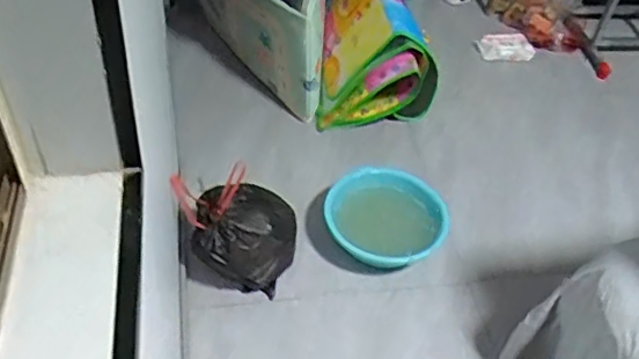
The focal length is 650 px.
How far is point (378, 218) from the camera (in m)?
1.823
